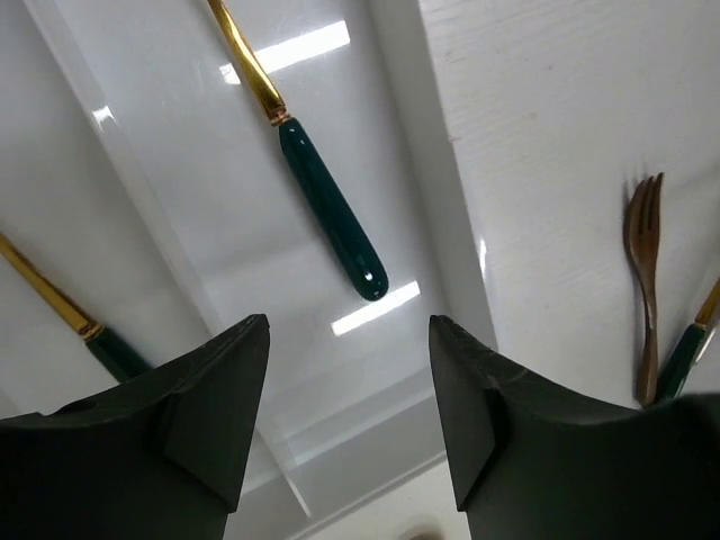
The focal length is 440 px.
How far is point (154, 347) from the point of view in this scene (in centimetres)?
17.4

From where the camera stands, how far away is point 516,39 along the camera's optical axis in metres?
0.190

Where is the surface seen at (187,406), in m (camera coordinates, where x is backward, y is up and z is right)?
(-0.082, -0.025, -0.033)

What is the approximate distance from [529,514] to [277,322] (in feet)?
0.457

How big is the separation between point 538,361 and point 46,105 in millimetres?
259

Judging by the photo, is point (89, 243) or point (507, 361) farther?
point (89, 243)

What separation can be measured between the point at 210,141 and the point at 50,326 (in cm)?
9.0

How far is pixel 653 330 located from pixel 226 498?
0.274 m

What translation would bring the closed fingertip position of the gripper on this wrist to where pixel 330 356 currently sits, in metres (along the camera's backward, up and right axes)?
(-0.055, -0.021, -0.009)

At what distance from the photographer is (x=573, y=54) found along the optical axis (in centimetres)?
20.1

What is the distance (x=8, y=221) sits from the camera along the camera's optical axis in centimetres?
14.5

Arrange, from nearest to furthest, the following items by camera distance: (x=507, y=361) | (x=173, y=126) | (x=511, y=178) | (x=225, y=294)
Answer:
(x=507, y=361) < (x=173, y=126) < (x=225, y=294) < (x=511, y=178)

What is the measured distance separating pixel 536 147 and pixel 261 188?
0.132m

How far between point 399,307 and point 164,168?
116 mm

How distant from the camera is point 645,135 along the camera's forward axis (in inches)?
9.11

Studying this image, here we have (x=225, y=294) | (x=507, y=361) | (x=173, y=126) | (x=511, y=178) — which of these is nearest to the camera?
(x=507, y=361)

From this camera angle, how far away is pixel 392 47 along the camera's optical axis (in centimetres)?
17.2

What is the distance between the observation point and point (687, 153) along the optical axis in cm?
24.6

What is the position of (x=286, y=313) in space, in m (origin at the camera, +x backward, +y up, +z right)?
(-0.190, -0.016, -0.033)

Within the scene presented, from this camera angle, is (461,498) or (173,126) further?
(173,126)

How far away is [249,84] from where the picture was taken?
0.157 metres

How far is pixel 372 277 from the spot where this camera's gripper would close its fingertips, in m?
0.040

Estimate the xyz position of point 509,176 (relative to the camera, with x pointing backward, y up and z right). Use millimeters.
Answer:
(-211, 48, 70)

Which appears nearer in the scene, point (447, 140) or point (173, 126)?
point (173, 126)

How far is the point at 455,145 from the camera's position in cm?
19.6

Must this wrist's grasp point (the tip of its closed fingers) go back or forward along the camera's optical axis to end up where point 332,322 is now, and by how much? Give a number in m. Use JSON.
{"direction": "forward", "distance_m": 0.050}

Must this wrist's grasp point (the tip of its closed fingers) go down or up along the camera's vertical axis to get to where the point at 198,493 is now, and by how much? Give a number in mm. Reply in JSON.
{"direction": "down", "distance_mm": 28}
